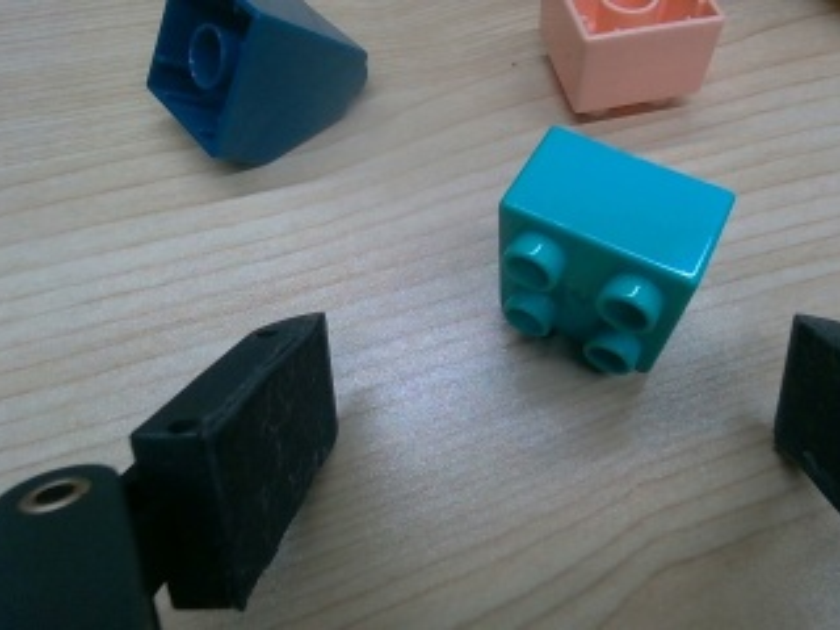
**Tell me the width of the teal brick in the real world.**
Approx. 31 mm.

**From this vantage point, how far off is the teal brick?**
Approx. 85 mm.

